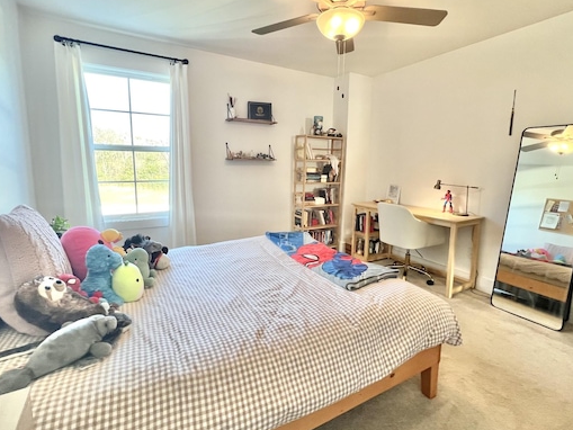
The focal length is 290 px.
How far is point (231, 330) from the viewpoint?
115cm

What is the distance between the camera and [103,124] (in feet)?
9.02

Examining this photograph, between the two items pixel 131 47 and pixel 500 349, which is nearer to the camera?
pixel 500 349

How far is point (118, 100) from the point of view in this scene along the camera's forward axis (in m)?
2.78

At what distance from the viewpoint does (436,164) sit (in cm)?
310

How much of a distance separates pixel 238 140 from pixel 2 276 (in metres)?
2.57

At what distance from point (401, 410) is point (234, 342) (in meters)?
1.03

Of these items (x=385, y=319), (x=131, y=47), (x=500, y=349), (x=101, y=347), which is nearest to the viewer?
(x=101, y=347)

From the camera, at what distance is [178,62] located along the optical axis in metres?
2.84

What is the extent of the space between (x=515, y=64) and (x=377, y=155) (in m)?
1.67

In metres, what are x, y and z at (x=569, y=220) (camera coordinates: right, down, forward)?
(2.17, 0.03, 2.15)

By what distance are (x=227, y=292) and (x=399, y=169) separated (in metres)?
2.80

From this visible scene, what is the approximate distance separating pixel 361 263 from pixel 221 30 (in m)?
2.32

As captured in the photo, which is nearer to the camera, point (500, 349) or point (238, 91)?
point (500, 349)

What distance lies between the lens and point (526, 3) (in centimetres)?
194

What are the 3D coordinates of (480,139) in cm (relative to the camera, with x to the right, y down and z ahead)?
(188, -74, 271)

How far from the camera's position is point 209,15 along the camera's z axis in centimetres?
226

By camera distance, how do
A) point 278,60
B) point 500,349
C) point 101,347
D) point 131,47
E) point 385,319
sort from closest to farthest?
point 101,347 < point 385,319 < point 500,349 < point 131,47 < point 278,60

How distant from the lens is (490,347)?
1978mm

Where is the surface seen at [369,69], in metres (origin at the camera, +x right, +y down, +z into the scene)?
(1.03, -1.79, 3.44)

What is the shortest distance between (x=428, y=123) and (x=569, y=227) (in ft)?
5.25

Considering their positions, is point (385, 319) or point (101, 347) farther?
point (385, 319)

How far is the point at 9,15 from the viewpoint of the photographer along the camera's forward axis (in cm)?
211
